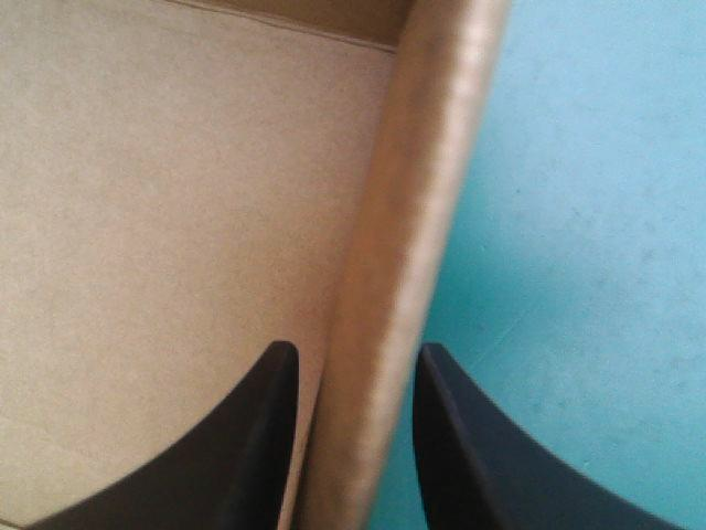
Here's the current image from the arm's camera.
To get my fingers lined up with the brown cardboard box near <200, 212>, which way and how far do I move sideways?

Left by 46 millimetres.

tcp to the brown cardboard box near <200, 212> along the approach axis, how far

48 millimetres.

